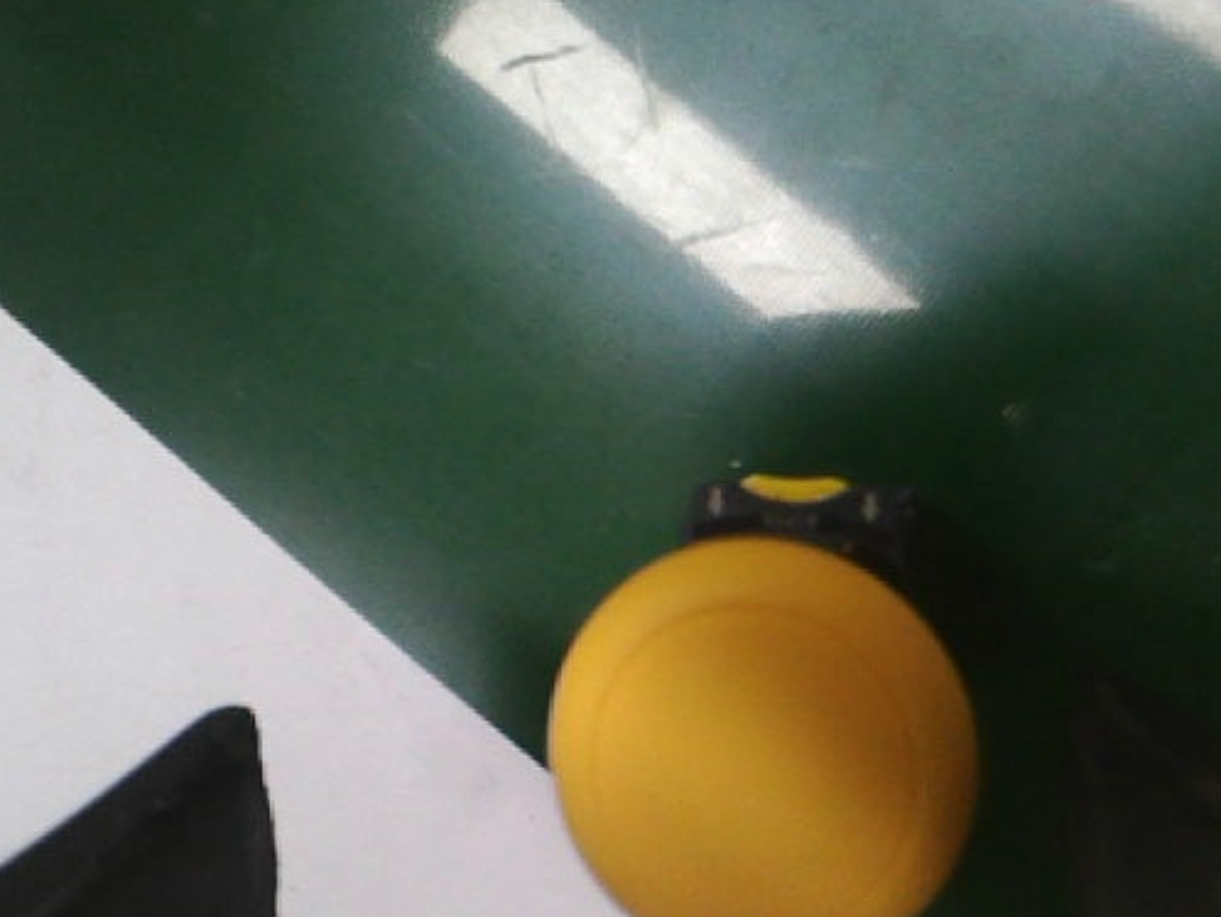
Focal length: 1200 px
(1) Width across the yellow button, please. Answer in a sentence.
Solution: It measures about 3.9 cm.
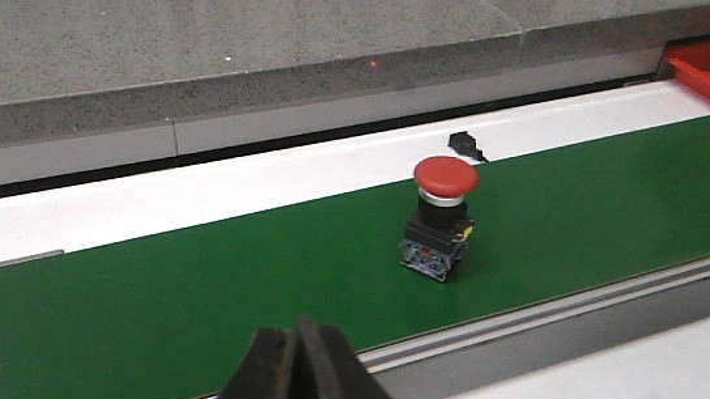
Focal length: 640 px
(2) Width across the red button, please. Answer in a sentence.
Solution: It measures about 3.6 cm.
